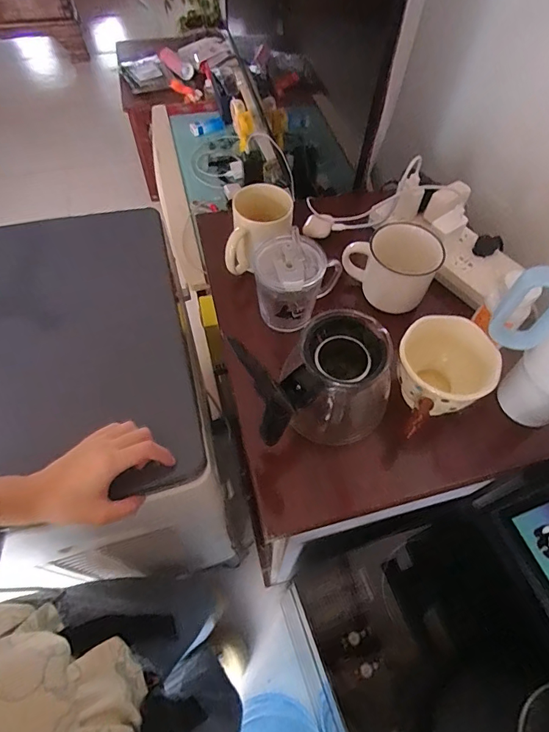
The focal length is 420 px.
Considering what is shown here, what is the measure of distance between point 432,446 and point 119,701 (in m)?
0.476

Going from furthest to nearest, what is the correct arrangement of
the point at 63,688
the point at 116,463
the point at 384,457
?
the point at 384,457, the point at 116,463, the point at 63,688

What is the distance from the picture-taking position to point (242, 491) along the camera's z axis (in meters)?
1.174

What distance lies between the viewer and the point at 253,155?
1140 millimetres

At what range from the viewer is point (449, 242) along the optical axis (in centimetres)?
59.3

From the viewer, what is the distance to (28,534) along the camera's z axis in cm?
46.2

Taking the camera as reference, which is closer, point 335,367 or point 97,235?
point 335,367

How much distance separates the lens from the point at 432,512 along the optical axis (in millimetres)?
617

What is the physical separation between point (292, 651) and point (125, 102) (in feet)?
6.713

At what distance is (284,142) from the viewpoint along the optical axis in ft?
4.442

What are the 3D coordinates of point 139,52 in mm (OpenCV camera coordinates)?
(-559, -1310, 1758)

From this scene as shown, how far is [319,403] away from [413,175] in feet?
1.212

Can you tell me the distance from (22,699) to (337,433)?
0.324 meters

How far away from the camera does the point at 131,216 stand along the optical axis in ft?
2.225

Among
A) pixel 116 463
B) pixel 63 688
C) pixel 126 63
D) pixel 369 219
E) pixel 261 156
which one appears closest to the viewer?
pixel 63 688

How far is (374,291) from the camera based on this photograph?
1.862 feet

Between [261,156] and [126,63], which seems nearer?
[261,156]

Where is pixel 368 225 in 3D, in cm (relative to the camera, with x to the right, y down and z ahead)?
(14.0, -21.0, 61.7)

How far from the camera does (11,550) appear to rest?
1.622ft

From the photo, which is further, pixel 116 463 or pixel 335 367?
pixel 335 367

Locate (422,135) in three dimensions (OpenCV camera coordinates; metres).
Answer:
(0.286, -0.447, 0.790)

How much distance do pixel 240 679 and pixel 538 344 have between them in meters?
1.135

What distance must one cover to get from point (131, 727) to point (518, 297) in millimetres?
488
